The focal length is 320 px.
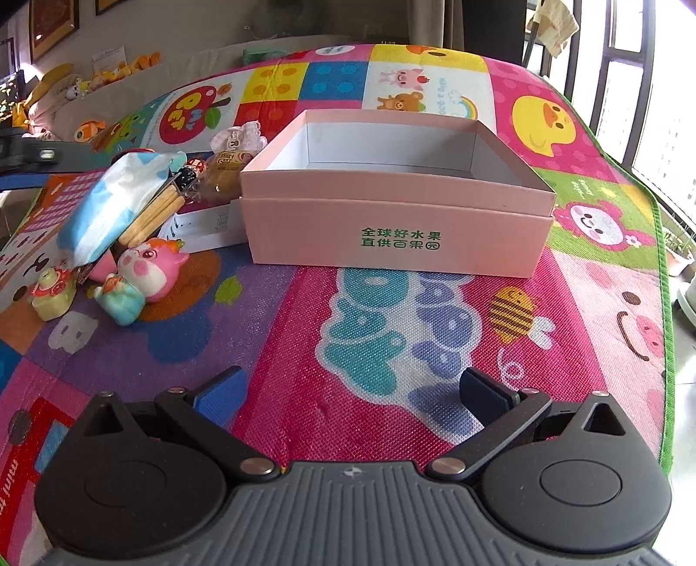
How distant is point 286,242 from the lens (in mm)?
208

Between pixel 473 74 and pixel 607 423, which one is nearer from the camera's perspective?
pixel 607 423

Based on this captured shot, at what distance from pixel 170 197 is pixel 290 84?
332 millimetres

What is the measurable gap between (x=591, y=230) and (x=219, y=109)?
56.1 centimetres

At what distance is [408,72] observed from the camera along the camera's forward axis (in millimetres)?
422

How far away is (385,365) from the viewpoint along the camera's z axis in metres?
0.162

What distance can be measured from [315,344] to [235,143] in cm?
29.4

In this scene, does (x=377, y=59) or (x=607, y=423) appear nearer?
(x=607, y=423)

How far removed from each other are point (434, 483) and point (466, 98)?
0.511 metres

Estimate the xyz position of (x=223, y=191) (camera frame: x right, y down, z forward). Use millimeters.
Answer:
(-125, -99, 283)

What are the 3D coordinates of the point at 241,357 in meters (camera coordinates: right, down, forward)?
(-0.060, 0.034, 0.164)

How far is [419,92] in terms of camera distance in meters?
0.414

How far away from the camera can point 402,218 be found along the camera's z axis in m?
0.186

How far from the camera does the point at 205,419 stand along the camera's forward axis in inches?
2.82

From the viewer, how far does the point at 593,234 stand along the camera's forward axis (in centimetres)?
27.2

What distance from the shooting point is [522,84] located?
0.402 meters

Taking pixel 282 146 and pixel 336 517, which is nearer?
pixel 336 517

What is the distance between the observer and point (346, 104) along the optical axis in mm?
422

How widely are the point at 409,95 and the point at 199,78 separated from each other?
1.065 meters

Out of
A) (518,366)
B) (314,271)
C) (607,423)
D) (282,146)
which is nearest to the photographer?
(607,423)

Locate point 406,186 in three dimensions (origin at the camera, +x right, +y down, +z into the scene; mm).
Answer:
(30, -61, 173)

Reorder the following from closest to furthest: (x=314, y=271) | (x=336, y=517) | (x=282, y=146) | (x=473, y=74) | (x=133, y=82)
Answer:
(x=336, y=517) < (x=314, y=271) < (x=282, y=146) < (x=473, y=74) < (x=133, y=82)

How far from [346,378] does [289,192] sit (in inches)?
4.45
